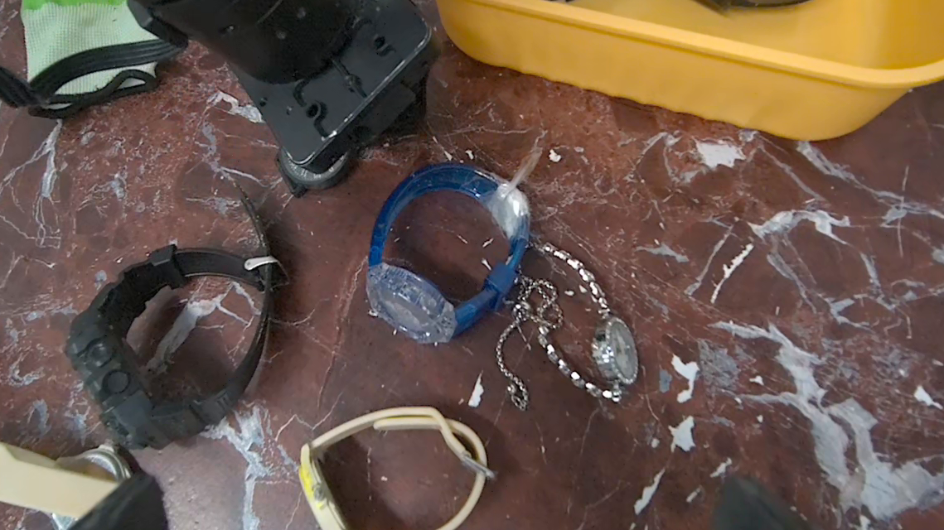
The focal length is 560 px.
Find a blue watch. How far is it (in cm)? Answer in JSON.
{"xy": [412, 305], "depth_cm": 22.2}
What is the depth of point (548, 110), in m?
0.293
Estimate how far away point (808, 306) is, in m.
0.239
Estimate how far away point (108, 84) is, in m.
0.316
